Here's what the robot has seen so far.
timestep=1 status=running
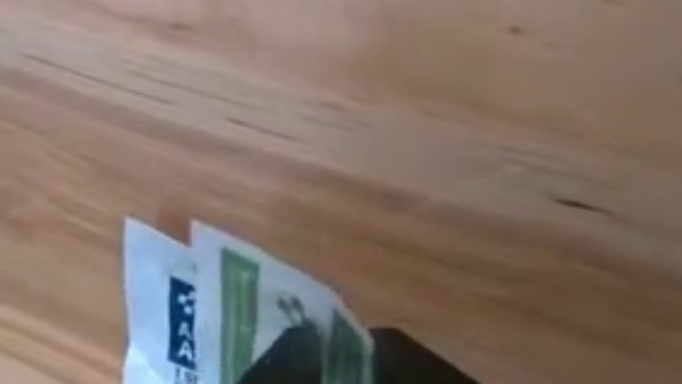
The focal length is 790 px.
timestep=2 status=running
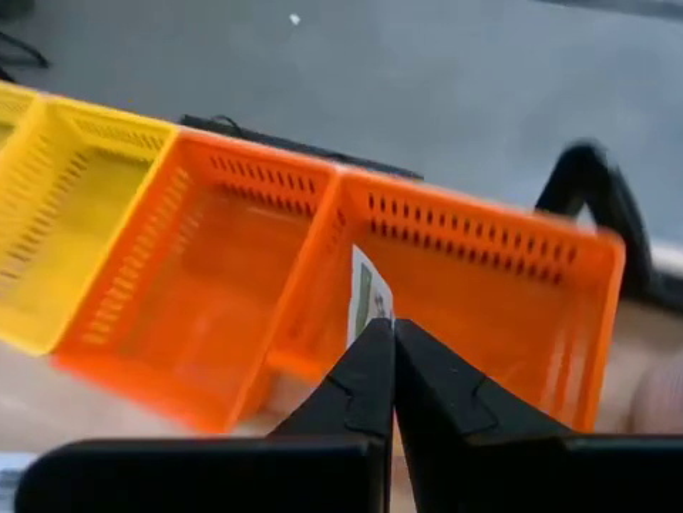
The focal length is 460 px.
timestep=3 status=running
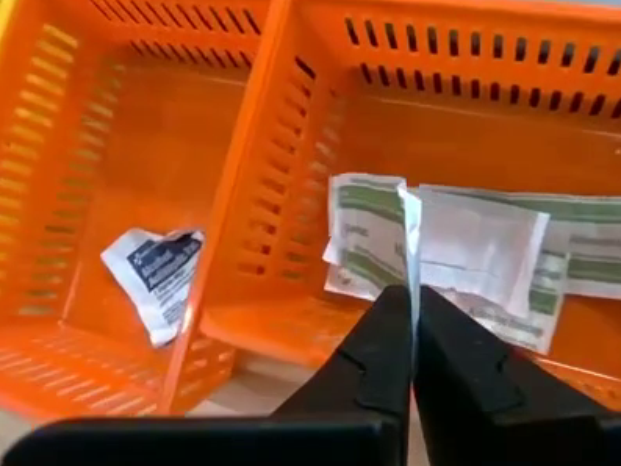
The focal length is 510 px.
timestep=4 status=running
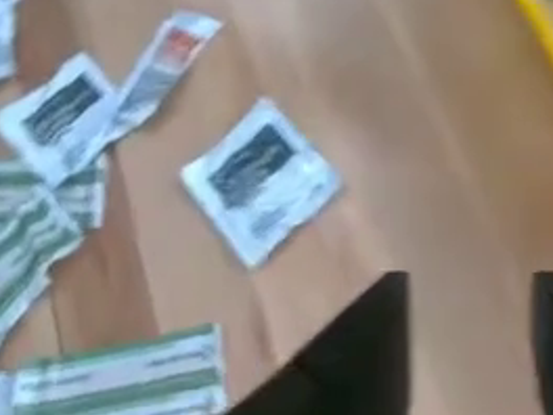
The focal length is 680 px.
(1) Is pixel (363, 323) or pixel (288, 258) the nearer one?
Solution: Pixel (363, 323)
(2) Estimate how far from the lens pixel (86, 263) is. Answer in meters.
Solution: ~0.312 meters
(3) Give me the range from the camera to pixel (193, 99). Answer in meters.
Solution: ~0.320 meters
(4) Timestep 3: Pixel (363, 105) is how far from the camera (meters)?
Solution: ~0.203 meters
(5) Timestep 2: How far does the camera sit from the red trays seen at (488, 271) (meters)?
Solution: ~0.277 meters
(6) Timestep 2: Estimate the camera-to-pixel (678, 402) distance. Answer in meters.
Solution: ~0.219 meters
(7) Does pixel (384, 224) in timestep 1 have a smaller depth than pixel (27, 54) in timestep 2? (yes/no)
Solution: Yes
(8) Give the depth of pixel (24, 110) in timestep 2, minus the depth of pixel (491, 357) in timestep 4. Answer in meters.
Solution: 0.105 meters
